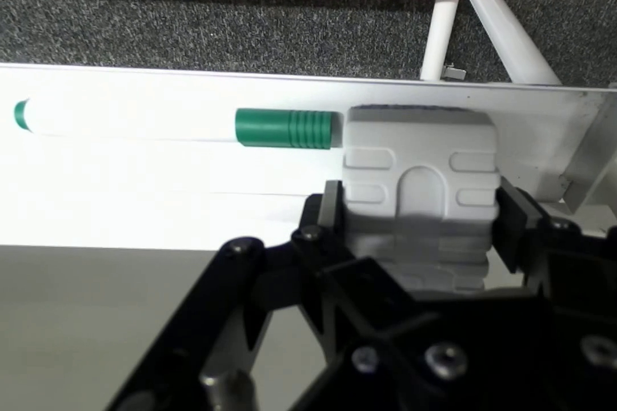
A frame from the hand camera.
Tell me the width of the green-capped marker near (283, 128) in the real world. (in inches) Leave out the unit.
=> 0.7
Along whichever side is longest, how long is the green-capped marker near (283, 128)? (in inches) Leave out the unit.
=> 1.7
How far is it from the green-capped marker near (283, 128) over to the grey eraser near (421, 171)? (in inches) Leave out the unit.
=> 2.6
